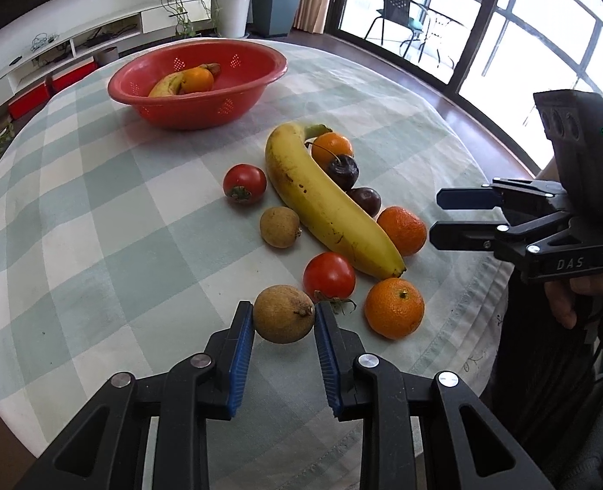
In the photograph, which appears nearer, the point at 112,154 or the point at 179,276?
the point at 179,276

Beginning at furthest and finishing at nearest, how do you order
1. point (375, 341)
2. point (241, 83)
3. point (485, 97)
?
point (485, 97)
point (241, 83)
point (375, 341)

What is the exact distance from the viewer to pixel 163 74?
0.852ft

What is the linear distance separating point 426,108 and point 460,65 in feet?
6.209

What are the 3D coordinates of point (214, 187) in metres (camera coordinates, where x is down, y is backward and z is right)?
(-0.047, -0.204, -0.069)

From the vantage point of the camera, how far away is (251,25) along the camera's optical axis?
1.744 metres

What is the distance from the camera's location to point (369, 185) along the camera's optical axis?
23.6 cm

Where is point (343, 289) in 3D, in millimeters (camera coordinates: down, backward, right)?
(25, -150, 24)

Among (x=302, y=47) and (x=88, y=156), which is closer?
(x=88, y=156)

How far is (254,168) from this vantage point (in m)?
0.189

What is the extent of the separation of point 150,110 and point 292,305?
213 millimetres

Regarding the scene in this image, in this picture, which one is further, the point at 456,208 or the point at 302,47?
the point at 302,47

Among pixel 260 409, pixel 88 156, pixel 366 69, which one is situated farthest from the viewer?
pixel 366 69

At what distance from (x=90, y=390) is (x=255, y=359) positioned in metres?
0.109

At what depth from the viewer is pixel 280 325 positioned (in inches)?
4.19

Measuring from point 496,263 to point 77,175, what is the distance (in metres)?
0.408

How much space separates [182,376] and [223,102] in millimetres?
217

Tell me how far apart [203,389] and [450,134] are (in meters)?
0.422

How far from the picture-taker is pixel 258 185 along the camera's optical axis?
0.186 meters

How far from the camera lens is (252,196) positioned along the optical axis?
185mm

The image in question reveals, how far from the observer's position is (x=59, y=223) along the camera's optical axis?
15.5cm

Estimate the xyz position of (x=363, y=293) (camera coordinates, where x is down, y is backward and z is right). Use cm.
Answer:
(3.3, -17.7, 4.2)

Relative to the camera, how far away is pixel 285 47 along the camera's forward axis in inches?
16.72
